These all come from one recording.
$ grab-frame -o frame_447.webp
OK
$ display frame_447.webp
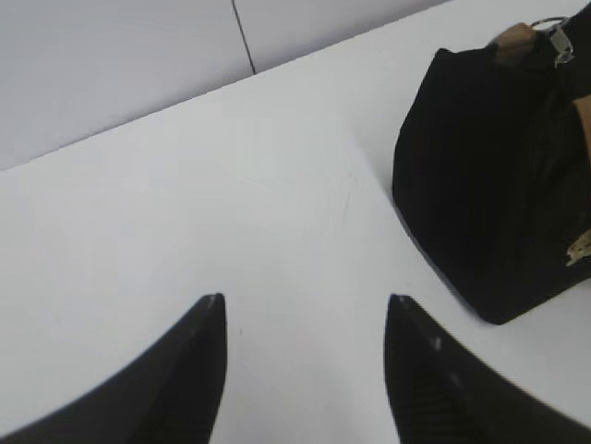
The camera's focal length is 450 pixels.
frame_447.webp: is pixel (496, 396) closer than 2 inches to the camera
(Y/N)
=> N
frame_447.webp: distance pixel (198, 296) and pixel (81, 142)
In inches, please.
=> about 11.0 inches
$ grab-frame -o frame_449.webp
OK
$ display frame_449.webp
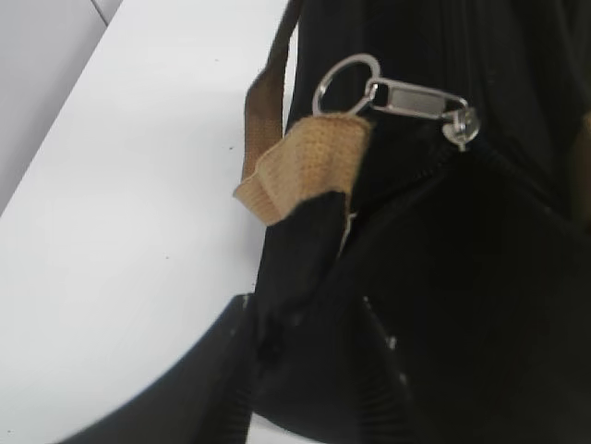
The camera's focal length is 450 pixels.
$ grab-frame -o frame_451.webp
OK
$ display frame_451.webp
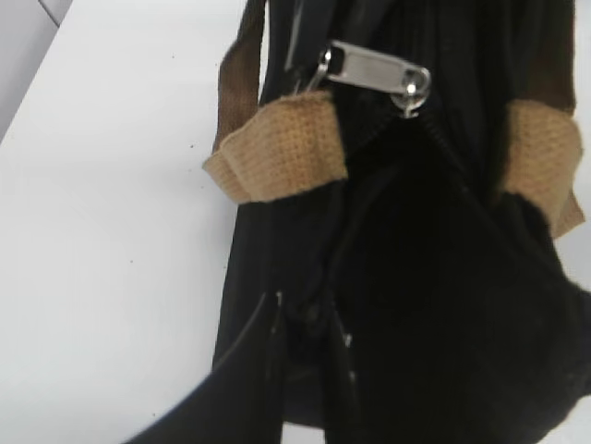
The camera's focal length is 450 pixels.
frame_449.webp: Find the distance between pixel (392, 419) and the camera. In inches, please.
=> about 2.9 inches
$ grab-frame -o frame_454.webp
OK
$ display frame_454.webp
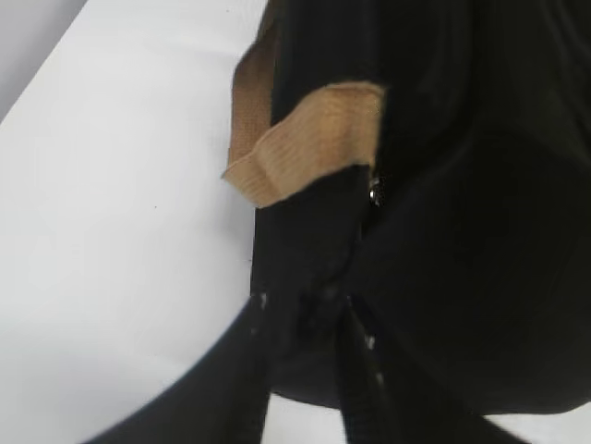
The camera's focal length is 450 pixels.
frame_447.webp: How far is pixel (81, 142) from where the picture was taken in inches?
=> about 21.9 inches
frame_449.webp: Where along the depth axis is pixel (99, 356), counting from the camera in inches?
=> about 10.7 inches
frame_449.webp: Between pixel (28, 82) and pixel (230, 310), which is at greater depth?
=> pixel (28, 82)
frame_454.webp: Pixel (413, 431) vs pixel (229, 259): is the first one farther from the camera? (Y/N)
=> N
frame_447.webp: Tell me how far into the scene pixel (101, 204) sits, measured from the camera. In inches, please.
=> about 19.4 inches
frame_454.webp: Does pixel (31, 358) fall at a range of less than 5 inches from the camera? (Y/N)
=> N
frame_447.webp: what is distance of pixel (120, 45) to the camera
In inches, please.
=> about 20.4 inches
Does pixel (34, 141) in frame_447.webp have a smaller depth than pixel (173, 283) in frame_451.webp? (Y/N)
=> N
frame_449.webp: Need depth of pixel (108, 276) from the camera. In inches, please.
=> about 11.7 inches
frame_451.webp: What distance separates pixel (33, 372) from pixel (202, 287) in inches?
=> about 4.3 inches
